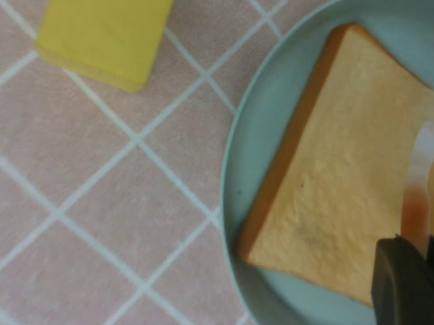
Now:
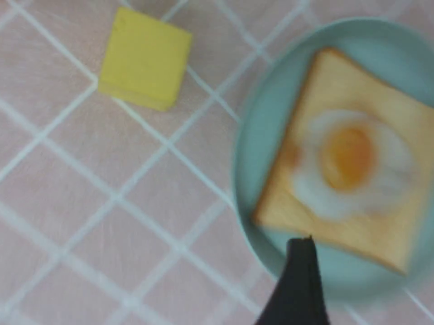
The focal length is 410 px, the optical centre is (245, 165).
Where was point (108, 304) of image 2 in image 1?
out of view
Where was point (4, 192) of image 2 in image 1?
out of view
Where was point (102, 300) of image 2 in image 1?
out of view
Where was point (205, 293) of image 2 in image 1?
out of view
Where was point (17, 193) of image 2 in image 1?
out of view
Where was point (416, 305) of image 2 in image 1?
out of view
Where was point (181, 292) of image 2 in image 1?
out of view
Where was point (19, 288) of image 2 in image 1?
out of view
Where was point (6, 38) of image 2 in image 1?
out of view
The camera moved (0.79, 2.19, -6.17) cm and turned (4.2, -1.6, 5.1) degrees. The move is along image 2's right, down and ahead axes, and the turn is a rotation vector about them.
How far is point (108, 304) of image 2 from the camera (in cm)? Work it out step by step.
Same point in image 1: out of view, so can't triangulate
Depth by eye ≈ 25.5 cm
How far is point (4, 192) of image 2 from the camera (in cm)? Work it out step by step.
Same point in image 1: out of view, so can't triangulate
Depth by eye ≈ 23.4 cm
